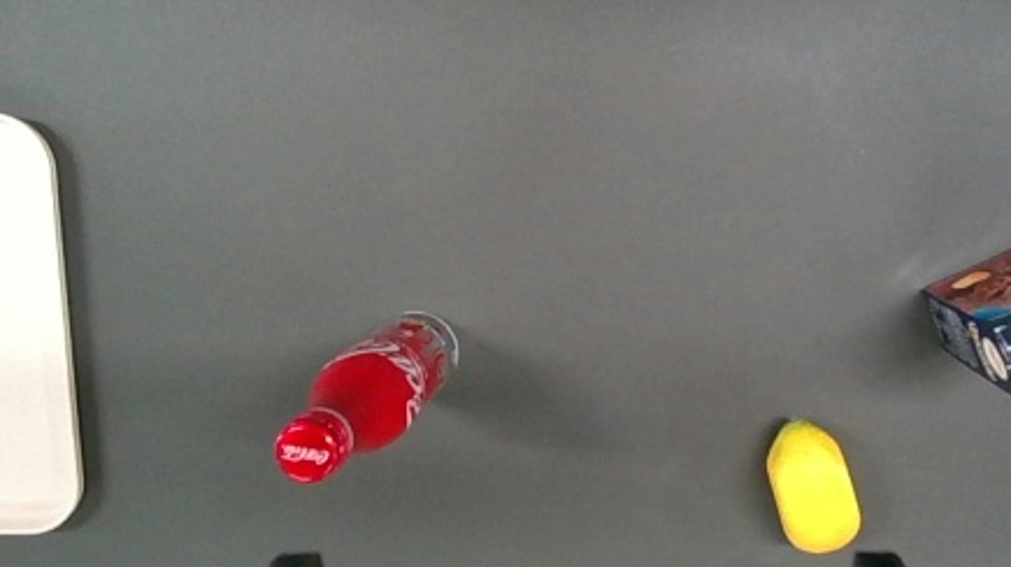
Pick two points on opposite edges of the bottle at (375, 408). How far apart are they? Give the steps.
Actual size ≈ 5.0 cm
Endpoints: (330, 362), (400, 433)
Size in pixels = √((400 - 330)² + (433 - 362)²) = 100 px
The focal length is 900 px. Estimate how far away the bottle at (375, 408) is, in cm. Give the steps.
Distance from the camera = focal length × actual size / size in pixels = 900 × 5.0 / 100 = 45.0 cm
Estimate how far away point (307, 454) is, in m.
0.385
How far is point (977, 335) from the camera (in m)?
0.482
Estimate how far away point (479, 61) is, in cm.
53.9
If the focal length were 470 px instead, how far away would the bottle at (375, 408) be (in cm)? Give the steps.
Distance from the camera = focal length × actual size / size in pixels = 470 × 5.0 / 100 = 23.5 cm
